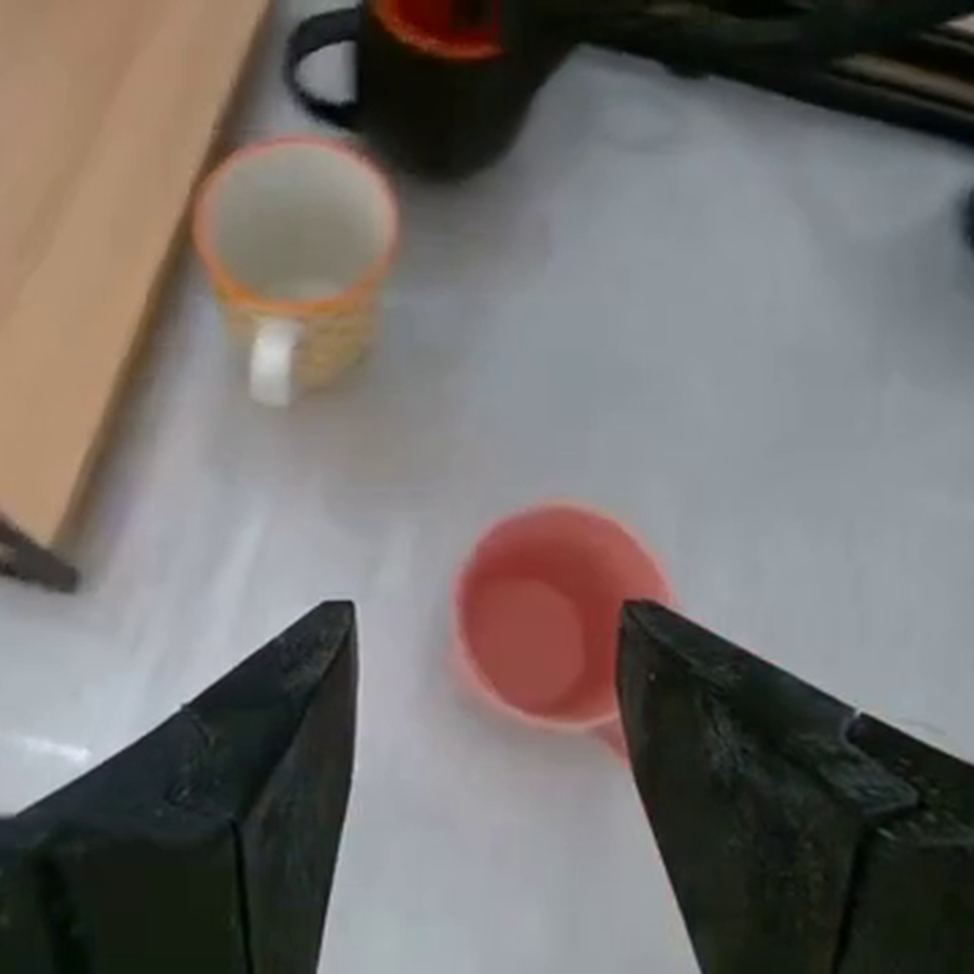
Query: From the camera's view, which side of the dark mug @ [450, 82] should I push, right or left, to slide it away from the cream mug @ [293, 206]?
Result: left
Query: If only the right half of the picture were kept, would the cream mug @ [293, 206] be cropped out?
Result: yes
